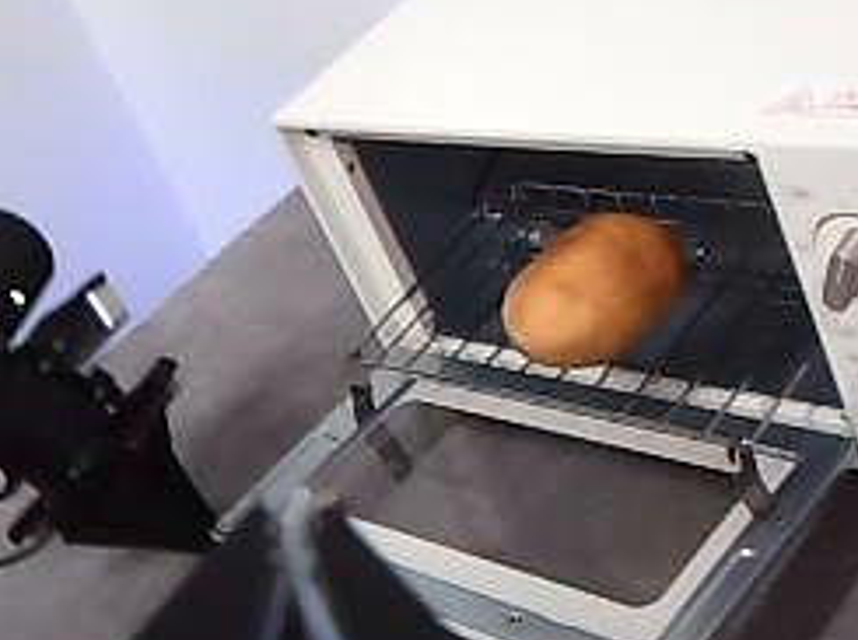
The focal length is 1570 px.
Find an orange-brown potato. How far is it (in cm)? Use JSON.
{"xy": [600, 285], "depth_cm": 71.1}
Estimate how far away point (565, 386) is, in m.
0.809
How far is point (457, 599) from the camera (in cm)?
71.2
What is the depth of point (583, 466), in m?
0.818
